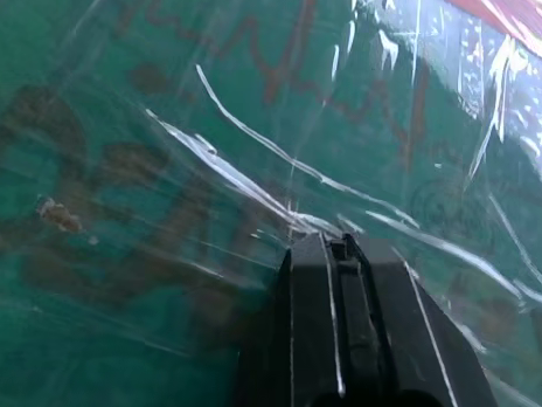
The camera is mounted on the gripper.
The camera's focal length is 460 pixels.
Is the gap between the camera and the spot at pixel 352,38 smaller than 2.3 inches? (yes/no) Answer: no
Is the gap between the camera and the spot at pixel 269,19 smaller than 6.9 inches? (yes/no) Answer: yes
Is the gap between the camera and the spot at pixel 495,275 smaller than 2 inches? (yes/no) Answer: no
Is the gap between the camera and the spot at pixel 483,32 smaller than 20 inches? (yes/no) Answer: yes
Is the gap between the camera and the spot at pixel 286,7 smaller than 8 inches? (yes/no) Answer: yes
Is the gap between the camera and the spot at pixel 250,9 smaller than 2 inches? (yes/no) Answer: no
